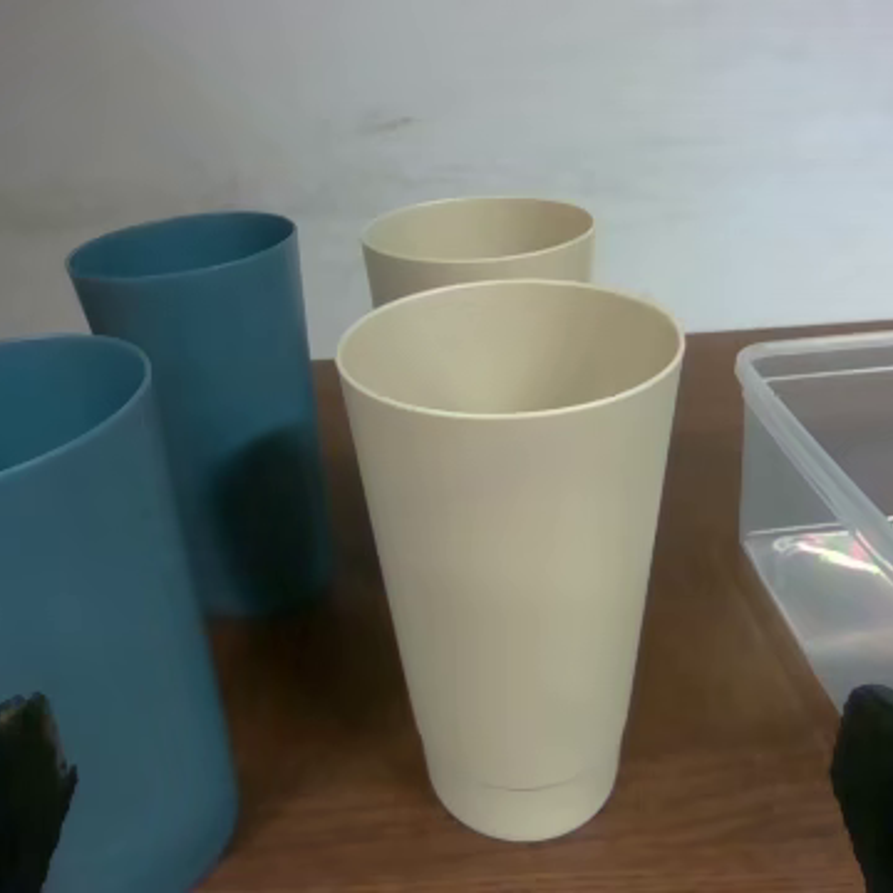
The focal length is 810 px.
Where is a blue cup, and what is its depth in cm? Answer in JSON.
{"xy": [189, 281], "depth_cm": 28.2}
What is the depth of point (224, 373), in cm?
30.4
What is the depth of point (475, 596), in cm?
20.6
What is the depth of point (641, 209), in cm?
58.1
